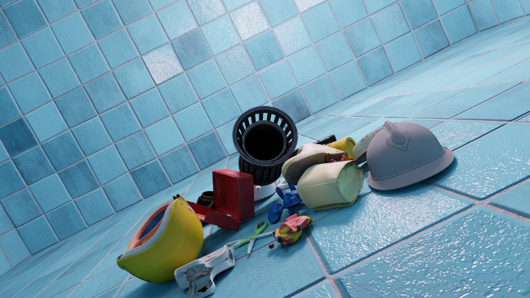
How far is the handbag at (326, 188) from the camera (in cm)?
84.1
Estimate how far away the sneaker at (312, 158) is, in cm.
97.3
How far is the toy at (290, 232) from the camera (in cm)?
76.6
